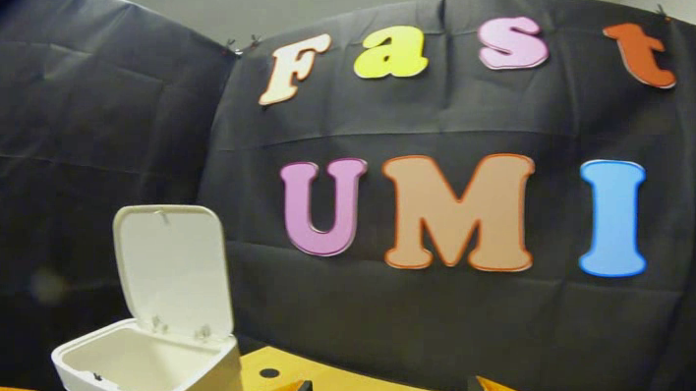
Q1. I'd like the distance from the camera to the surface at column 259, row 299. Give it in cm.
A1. The depth is 96.3 cm.

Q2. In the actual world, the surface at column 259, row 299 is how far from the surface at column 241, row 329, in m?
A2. The distance is about 0.168 m.

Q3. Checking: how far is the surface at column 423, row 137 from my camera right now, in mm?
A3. Its depth is about 789 mm.

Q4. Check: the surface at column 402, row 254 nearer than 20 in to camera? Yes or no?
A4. no

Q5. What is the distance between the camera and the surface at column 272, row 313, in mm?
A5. Estimated at 923 mm.

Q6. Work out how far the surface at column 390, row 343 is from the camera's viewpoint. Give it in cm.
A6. I'd say 70.8 cm.

